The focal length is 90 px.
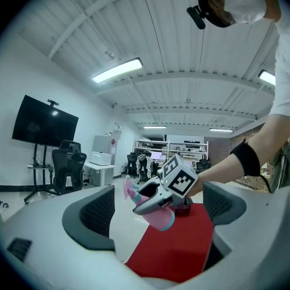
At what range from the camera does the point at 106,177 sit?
7.397 feet

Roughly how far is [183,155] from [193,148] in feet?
1.966

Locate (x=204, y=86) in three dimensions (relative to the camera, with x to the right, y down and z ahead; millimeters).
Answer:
(1354, -1390, 1470)

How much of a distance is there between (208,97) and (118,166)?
3763mm

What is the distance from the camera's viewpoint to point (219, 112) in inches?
81.12

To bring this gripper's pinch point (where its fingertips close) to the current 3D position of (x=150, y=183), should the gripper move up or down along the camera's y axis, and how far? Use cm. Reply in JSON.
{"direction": "down", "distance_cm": 7.6}

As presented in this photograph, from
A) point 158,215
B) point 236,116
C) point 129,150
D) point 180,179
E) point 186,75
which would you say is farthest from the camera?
point 129,150

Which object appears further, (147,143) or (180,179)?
(147,143)

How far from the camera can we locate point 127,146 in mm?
3769

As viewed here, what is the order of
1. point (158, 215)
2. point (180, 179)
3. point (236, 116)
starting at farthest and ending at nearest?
point (236, 116) → point (158, 215) → point (180, 179)

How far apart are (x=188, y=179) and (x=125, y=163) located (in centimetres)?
374.0

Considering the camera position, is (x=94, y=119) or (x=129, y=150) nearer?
(x=94, y=119)

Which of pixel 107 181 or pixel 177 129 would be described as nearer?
pixel 107 181

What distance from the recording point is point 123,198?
5.732 feet

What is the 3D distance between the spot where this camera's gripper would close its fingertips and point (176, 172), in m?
0.077

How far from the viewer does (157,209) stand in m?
0.184

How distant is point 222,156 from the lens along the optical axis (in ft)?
11.641

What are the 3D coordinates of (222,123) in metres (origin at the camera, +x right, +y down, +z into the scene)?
(3.249, -0.926, 2.695)

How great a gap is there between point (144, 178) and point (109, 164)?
1608mm

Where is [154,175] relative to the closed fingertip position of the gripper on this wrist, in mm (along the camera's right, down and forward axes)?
(290, 1028, 2819)

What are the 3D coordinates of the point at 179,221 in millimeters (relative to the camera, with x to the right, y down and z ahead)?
(175, 435, 358)

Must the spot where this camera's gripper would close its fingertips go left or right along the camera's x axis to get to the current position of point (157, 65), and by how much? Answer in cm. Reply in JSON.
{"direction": "right", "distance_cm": 16.7}

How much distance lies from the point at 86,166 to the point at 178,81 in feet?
8.368

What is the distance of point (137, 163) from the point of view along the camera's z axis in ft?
9.568

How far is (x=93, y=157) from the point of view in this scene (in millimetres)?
1658

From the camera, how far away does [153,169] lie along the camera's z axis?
283.5 cm

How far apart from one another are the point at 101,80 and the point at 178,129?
372.2cm
